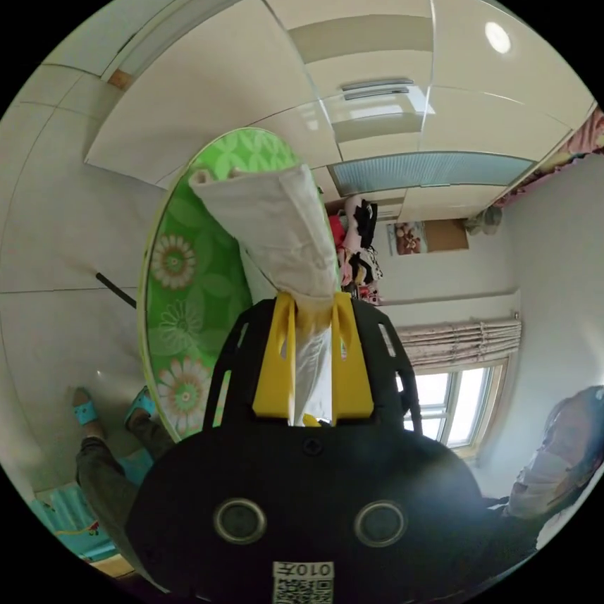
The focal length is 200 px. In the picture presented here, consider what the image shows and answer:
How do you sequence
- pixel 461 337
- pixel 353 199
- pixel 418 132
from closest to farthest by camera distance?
pixel 418 132 < pixel 353 199 < pixel 461 337

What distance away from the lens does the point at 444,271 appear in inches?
93.26

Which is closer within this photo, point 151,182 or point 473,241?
point 151,182

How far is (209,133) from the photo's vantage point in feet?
2.067

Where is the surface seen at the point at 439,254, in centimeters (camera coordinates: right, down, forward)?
(196.7, -66.0, 237.8)

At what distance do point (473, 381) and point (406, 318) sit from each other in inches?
72.77

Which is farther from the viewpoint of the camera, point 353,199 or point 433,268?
point 433,268

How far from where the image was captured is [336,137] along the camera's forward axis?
78.4cm

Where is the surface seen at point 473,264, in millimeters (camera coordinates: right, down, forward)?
(2484, -519, 2191)

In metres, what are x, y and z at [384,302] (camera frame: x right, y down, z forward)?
(1.187, 0.006, 2.709)

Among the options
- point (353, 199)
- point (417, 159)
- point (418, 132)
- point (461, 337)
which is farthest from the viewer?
point (461, 337)

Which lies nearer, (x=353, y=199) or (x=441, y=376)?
(x=353, y=199)

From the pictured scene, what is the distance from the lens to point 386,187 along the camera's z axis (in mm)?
1352

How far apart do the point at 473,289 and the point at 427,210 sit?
4.658 ft

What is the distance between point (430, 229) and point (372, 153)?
2.030 m

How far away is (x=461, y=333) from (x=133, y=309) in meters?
3.314

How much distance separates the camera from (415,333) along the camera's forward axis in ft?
7.552

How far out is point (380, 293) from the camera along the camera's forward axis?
2732mm

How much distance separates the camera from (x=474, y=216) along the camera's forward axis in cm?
179.2

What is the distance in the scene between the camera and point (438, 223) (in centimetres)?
228.6

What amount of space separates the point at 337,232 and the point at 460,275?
209.3cm

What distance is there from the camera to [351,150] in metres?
0.903

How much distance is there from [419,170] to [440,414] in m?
3.724
